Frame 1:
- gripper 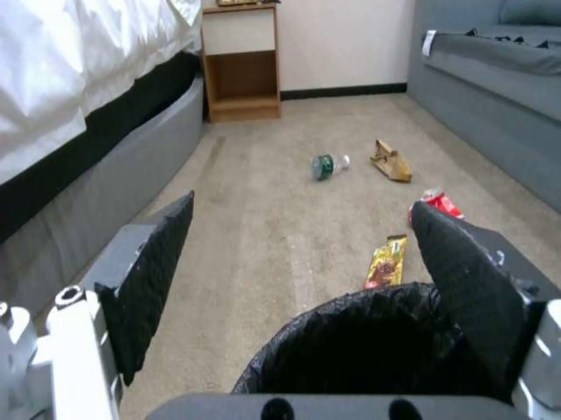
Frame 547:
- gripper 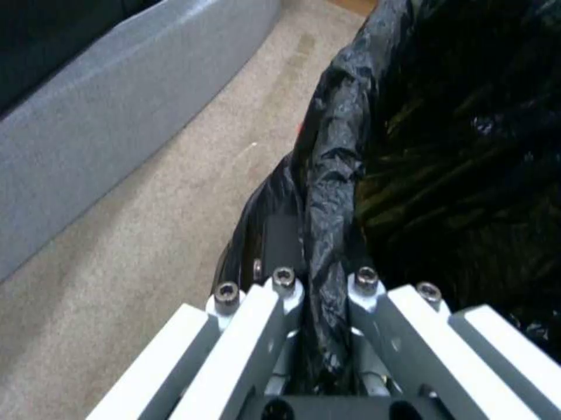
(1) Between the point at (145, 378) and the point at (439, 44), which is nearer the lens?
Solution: The point at (145, 378)
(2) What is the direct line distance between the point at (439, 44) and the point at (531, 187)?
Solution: 0.10 m
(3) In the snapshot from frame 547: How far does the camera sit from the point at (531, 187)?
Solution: 0.19 m
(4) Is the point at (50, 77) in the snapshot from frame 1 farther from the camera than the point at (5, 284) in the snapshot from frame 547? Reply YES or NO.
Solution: YES
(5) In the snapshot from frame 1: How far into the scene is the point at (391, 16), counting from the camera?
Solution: 1.70 m
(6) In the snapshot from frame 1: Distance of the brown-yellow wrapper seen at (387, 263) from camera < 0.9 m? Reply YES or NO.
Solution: YES
